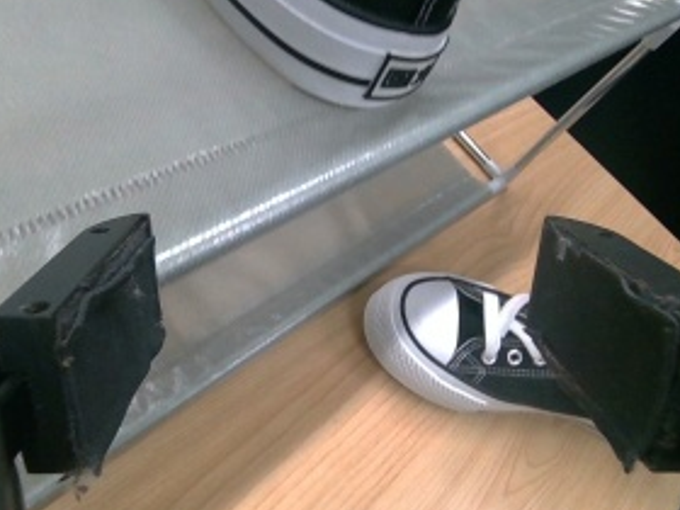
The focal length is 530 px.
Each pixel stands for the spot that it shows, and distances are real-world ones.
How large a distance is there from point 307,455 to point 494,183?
0.29 meters

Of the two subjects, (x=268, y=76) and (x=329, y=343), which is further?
(x=329, y=343)

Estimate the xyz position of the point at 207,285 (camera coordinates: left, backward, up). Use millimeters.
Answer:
(84, -332, -19)

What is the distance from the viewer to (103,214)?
124mm

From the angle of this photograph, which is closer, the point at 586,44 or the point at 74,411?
the point at 74,411

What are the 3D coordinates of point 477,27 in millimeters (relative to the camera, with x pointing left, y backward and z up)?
(-60, -233, 99)

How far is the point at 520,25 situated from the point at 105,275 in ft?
0.77

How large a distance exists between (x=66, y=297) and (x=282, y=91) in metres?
0.12

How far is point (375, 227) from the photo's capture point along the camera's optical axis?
40.7 cm

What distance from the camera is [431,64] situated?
0.582ft

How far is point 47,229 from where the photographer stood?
11.7cm

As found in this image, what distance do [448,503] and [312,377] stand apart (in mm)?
112

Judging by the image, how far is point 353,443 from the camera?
32.1cm

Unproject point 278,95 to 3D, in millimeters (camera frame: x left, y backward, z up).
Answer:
(20, -168, 51)

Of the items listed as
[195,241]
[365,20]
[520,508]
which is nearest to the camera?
[195,241]

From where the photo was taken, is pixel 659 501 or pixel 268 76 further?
pixel 659 501

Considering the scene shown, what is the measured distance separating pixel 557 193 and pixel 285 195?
0.44 m

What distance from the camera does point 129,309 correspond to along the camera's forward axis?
88mm

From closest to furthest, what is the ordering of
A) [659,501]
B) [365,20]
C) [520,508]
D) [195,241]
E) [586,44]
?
[195,241] < [365,20] < [586,44] < [520,508] < [659,501]

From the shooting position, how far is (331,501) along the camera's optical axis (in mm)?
299

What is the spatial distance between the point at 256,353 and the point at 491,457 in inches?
6.72

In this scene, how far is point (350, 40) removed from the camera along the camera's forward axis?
0.515ft

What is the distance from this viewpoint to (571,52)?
0.25 m
